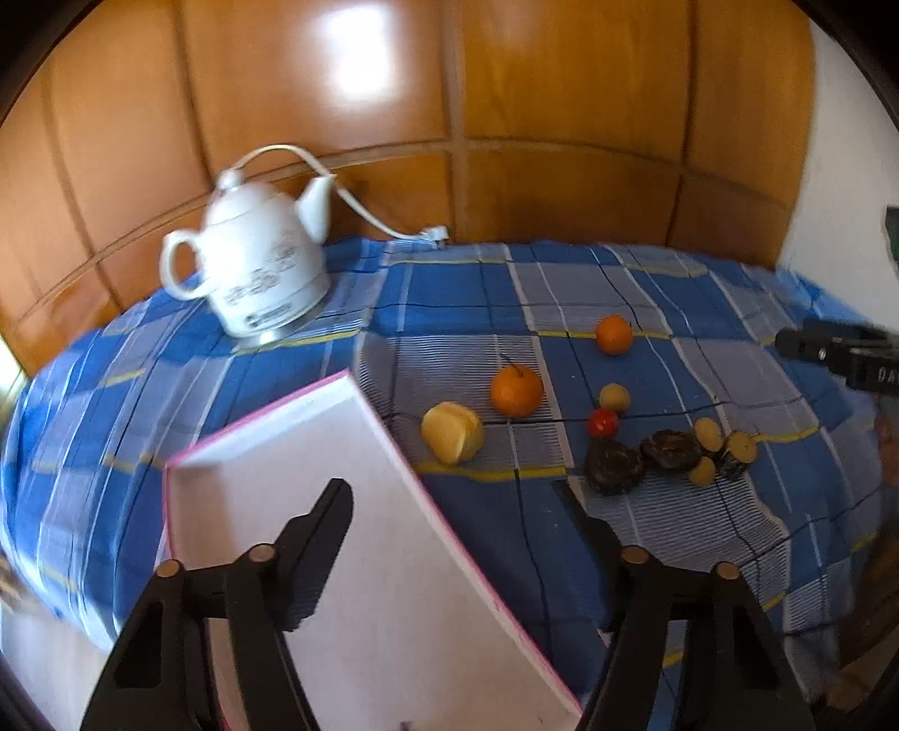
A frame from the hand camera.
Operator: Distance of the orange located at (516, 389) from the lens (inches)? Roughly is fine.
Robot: 10 in
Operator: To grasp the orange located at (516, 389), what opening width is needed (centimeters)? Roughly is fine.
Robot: 4 cm
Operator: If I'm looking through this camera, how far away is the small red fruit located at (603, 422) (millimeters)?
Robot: 241 mm
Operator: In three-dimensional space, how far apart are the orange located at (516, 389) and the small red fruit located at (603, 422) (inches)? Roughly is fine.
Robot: 3 in
